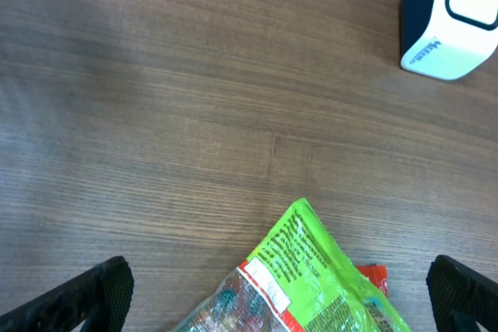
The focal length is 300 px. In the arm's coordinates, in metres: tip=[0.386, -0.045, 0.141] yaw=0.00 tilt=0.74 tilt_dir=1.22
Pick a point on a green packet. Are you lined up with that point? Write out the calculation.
Green packet: pixel (296, 290)
Where the gripper would land if it went straight down: (223, 251)
Error right in the image ~ 0.053 m
Error up in the image ~ -0.028 m
Image right, in the arm's axes = (cos(yaw), sin(yaw)) = (cos(0.00), sin(0.00)) = (1.000, 0.000)
Image up, in the arm's axes = (-sin(yaw), cos(yaw)) = (0.000, 1.000)
Move = error right * image right + error up * image up = 0.053 * (1.000, 0.000) + (-0.028) * (0.000, 1.000) = (0.053, -0.028) m
Goal = tip + move = (0.386, -0.045) + (0.053, -0.028) = (0.439, -0.073) m
Distance to move = sqrt(0.053**2 + (-0.028)**2) = 0.060 m
Lined up (within 0.02 m)? 0.060 >= 0.02, so no
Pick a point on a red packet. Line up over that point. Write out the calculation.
Red packet: pixel (374, 271)
Where the gripper would land if it went straight down: (223, 251)
Error right in the image ~ 0.136 m
Error up in the image ~ -0.019 m
Image right, in the arm's axes = (cos(yaw), sin(yaw)) = (cos(0.00), sin(0.00)) = (1.000, 0.000)
Image up, in the arm's axes = (-sin(yaw), cos(yaw)) = (0.000, 1.000)
Move = error right * image right + error up * image up = 0.136 * (1.000, 0.000) + (-0.019) * (0.000, 1.000) = (0.136, -0.019) m
Goal = tip + move = (0.386, -0.045) + (0.136, -0.019) = (0.522, -0.064) m
Distance to move = sqrt(0.136**2 + (-0.019)**2) = 0.137 m
Lined up before moving (within 0.02 m)? 0.137 >= 0.02, so no
